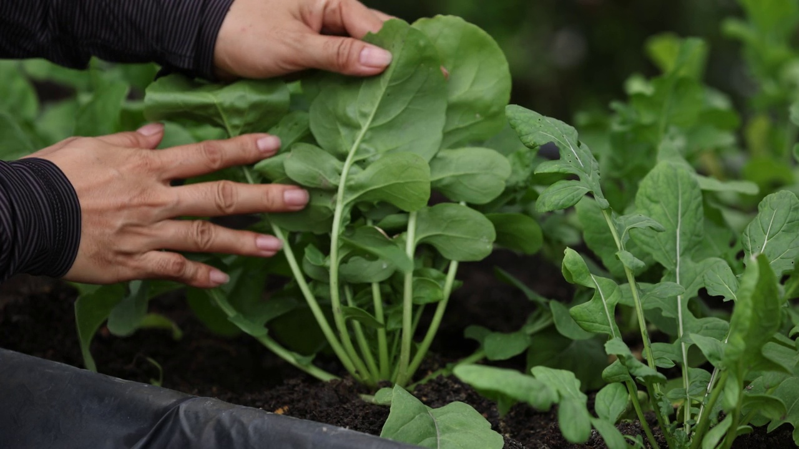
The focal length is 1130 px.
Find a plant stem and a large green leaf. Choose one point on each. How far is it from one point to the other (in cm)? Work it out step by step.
Plant stem: pixel (334, 260), depth ≈ 70.3 cm
Large green leaf: pixel (218, 103), depth ≈ 72.6 cm
Offset in the image plane ≈ 12.7 cm
Depth offset = 72.6 - 70.3 = 2.3 cm
Distance = √(offset in the image plane² + depth offset²) = √(12.7² + 2.3²) = 12.9 cm
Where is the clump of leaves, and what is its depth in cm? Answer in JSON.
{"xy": [359, 198], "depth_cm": 71.3}
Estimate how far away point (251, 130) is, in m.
0.748
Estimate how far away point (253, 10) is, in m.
0.733
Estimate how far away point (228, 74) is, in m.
0.753
